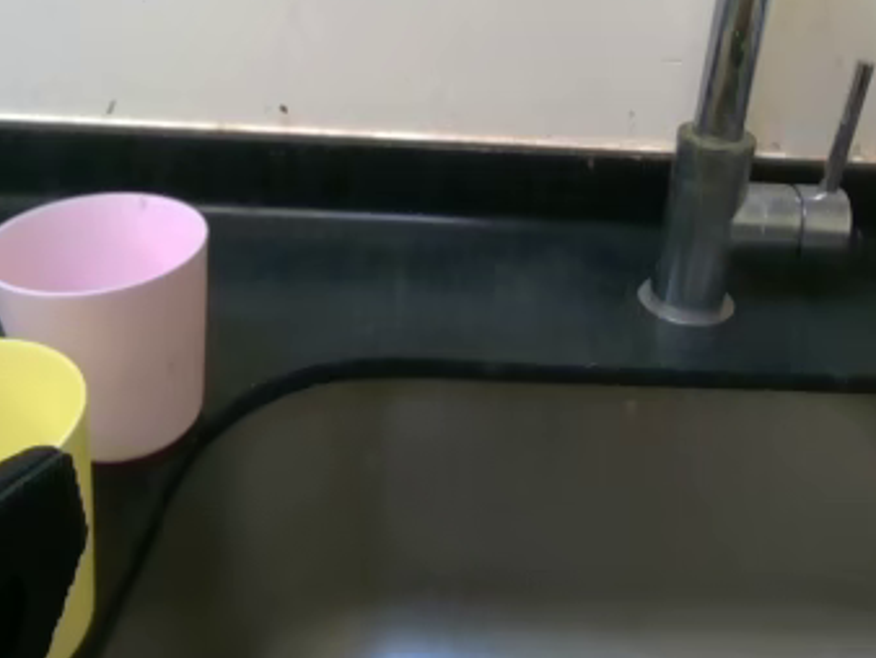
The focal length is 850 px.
Which direction, left or right, should a viewer glance to move from the pink cup over to the faucet in this picture?
a) right
b) left

a) right

If a crop box centered on the pink cup were slid until it was centered on the faucet, would it slide right or left?
a) right
b) left

a) right

